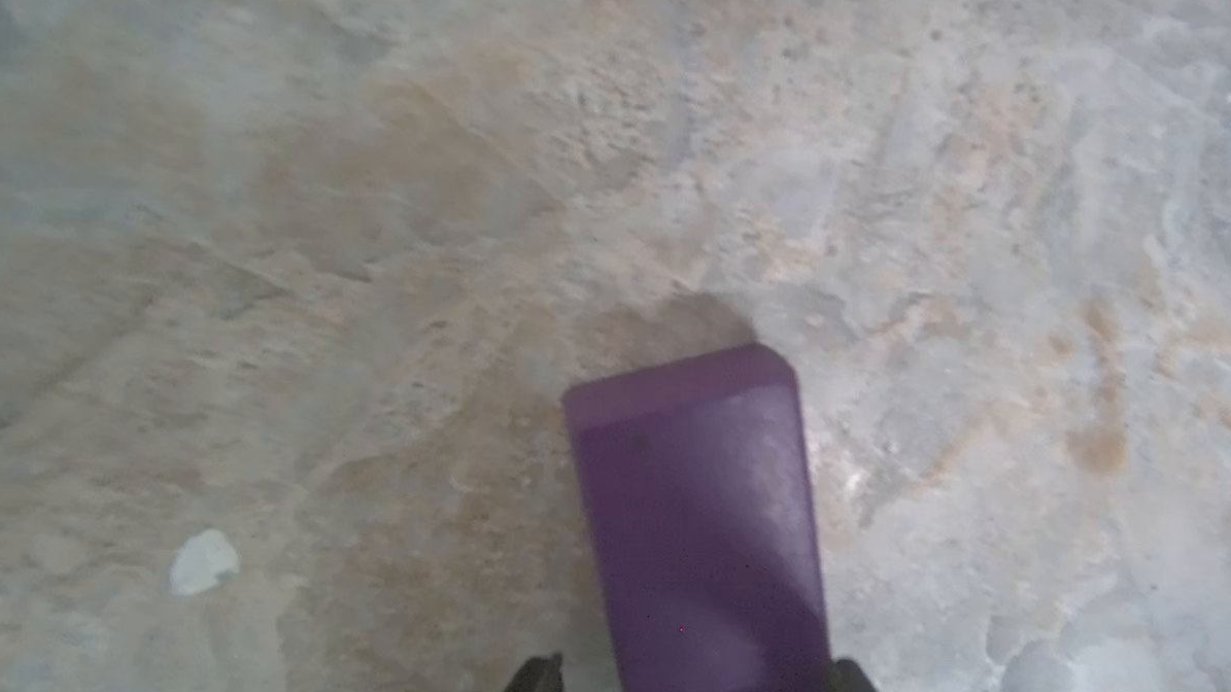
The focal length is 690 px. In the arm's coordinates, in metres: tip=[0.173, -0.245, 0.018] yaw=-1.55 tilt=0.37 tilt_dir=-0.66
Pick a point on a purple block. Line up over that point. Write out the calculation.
Purple block: at (704, 494)
Spot straight below the gripper: (694, 683)
Error right in the picture ≈ 0.000 m
Error up in the picture ≈ 0.029 m
Picture right, in the arm's axes = (cos(yaw), sin(yaw)) = (cos(-1.55), sin(-1.55)) = (0.021, -1.000)
Picture up, in the arm's axes = (-sin(yaw), cos(yaw)) = (1.000, 0.021)
Move = error right × picture right + error up × picture up = 0.000 × (0.021, -1.000) + 0.029 × (1.000, 0.021) = (0.029, 0.001) m
Goal = tip + move = (0.173, -0.245) + (0.029, 0.001) = (0.202, -0.244) m
Length of the move = √(0.029² + 0.001²) = 0.029 m
Lined up before moving (within 0.02 m)? 0.029 ≥ 0.02, so no
